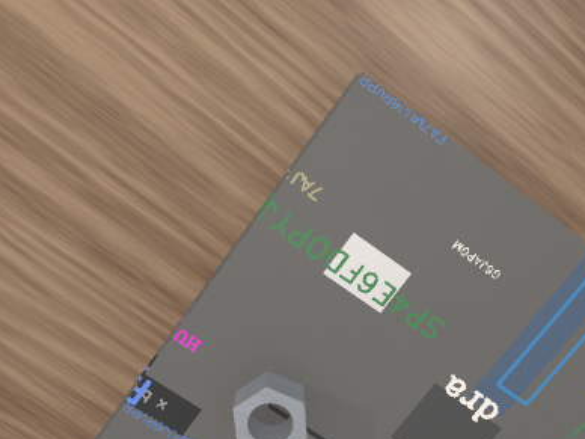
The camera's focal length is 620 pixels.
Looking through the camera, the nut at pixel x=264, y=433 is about 14.7 cm away.
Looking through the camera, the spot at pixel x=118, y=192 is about 15.1 cm away.
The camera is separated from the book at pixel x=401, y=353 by 14.7 cm.
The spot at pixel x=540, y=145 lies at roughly 14.8 cm from the camera.
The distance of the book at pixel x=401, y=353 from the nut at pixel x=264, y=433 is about 3.7 cm.
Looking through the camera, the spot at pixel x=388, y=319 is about 14.5 cm away.
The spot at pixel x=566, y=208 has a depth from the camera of 15.1 cm.
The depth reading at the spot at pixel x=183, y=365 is 14.8 cm.
